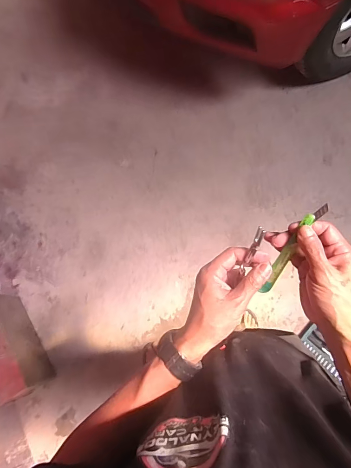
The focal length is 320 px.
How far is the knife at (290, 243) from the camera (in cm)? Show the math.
Edge pixels: (325, 204), (260, 293)
Actual size across the view ~ 14.2 cm
Size in pixels = sqrt((325 - 260)**2 + (293 - 204)**2) = 110 px
Depth = focal length * actual size / size in pixels = 320 * 14.2 / 110 = 41.3 cm
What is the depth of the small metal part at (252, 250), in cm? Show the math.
Edge pixels: (263, 227), (241, 273)
Actual size across the view ~ 6.4 cm
Size in pixels = sqrt((263 - 241)**2 + (273 - 227)**2) = 51 px
Depth = focal length * actual size / size in pixels = 320 * 6.4 / 51 = 40.2 cm
